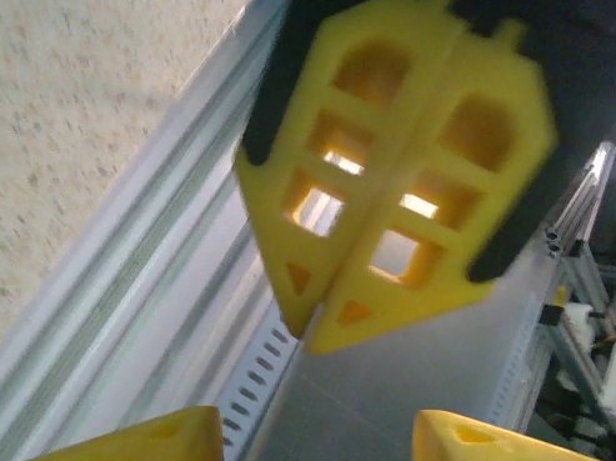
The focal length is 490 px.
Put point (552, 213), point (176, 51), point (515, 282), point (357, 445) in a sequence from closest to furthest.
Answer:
1. point (176, 51)
2. point (357, 445)
3. point (515, 282)
4. point (552, 213)

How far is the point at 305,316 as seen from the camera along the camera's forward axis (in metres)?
0.090

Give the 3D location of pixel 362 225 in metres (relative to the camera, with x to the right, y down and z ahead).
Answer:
(0.009, -0.001, 0.082)

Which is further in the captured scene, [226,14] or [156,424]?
[226,14]

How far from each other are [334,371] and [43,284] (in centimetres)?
22.7

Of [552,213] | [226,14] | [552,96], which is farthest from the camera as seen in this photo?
[552,213]

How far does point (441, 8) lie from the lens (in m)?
0.070

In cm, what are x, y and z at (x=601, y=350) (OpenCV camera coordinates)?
(50.0, 20.4, 80.9)

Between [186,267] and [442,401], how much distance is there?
0.339m

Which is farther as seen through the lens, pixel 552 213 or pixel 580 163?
pixel 552 213

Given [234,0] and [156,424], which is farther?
[234,0]

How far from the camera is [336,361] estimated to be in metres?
0.384

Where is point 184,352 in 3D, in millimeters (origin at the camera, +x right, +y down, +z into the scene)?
(-74, 74, 289)

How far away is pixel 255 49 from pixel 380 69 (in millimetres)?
257

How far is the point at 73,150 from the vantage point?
0.794 ft

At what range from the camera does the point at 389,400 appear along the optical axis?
0.435m

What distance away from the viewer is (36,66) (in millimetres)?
230

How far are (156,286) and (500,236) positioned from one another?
0.232m

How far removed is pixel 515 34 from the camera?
0.225 feet

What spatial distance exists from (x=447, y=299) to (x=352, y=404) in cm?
34.5

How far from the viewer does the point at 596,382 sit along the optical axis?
2.538 feet

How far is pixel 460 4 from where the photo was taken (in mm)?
69
